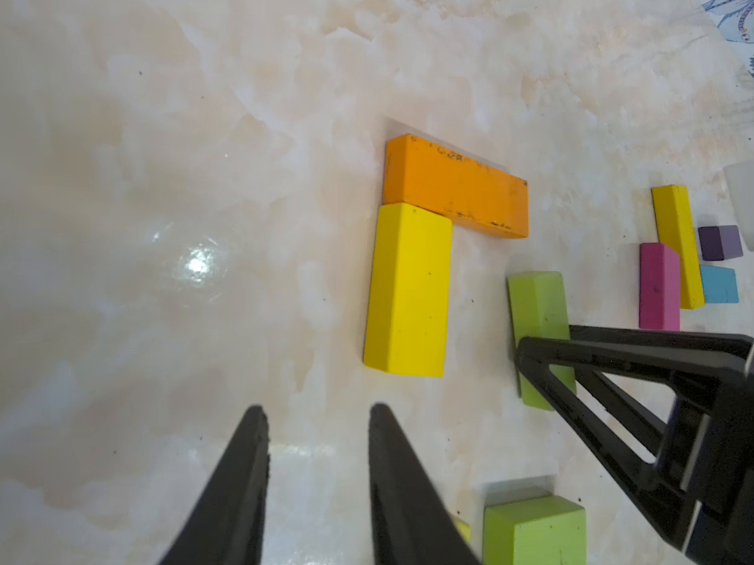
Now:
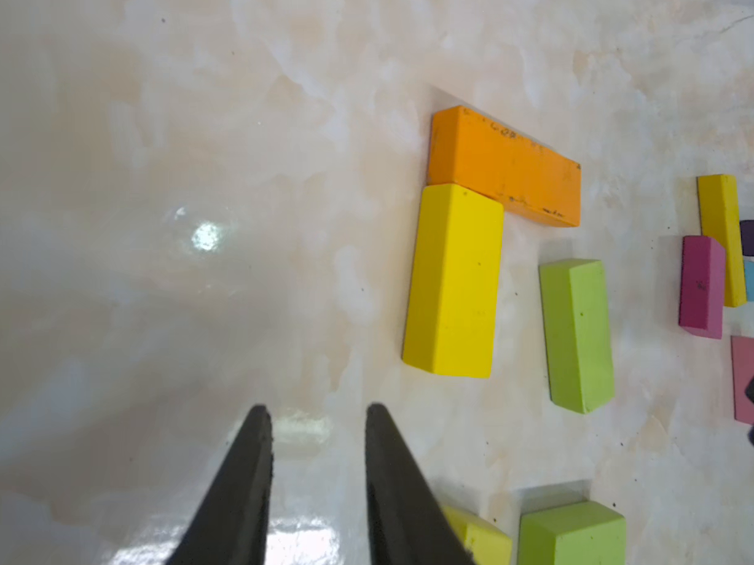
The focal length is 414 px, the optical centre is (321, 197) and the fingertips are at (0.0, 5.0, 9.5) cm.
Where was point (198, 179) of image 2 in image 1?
[173, 206]
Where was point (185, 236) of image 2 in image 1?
[162, 255]
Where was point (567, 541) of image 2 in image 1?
[526, 530]
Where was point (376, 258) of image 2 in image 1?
[336, 271]
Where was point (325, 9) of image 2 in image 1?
[284, 55]
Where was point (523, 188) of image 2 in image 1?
[471, 204]
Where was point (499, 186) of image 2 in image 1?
[447, 203]
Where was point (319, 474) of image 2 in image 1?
[287, 467]
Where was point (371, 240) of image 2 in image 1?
[331, 255]
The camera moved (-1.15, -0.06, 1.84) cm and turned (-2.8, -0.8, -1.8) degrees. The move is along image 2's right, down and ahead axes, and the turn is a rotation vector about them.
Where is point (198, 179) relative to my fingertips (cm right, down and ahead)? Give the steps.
Same point in image 1: (173, 206)
Lens distortion: small
Without the rotation = (173, 206) rotated by (2.8, 0.8, 1.8) degrees = (180, 181)
Parallax in x = 180 − 198 = -18 px
Pixels from centre = 180 − 321 = -141 px
Depth = (focal length × move right − pixels from centre × move ahead) ÷ parallax = (414 × (-1.15) − (-141) × 1.84) ÷ (-18) = (-476.1 − (-259.44)) ÷ (-18) = -216.66 ÷ (-18) = 12.0 cm
Right of the camera = (x − centre x) × depth ÷ focal length = (198 − 321) × 12.0 ÷ 414 = -3.6 cm
Down from the camera = (y − centre y) × depth ÷ focal length = (179 − 197) × 12.0 ÷ 414 = -0.5 cm
From the fingertips = (right, down, depth) − fingertips = (-3.6, -0.5, 12.0) − (0.0, 5.0, 9.5) = (-3.6, -5.5, 2.5) cm
Between the fingers? no
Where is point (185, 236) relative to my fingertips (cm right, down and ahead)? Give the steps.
Same point in image 1: (162, 255)
Lens distortion: small
Without the rotation = (162, 255) rotated by (2.8, 0.8, 1.8) degrees = (168, 229)
Parallax in x = 168 − 185 = -17 px
Pixels from centre = 168 − 321 = -153 px
Depth = (focal length × move right − pixels from centre × move ahead) ÷ parallax = (414 × (-1.15) − (-153) × 1.84) ÷ (-17) = (-476.1 − (-281.52)) ÷ (-17) = -194.58 ÷ (-17) = 11.4 cm
Right of the camera = (x − centre x) × depth ÷ focal length = (185 − 321) × 11.4 ÷ 414 = -3.7 cm
Down from the camera = (y − centre y) × depth ÷ focal length = (236 − 197) × 11.4 ÷ 414 = 1.1 cm
From the fingertips = (right, down, depth) − fingertips = (-3.7, 1.1, 11.4) − (0.0, 5.0, 9.5) = (-3.7, -3.9, 1.9) cm
Between the fingers? no
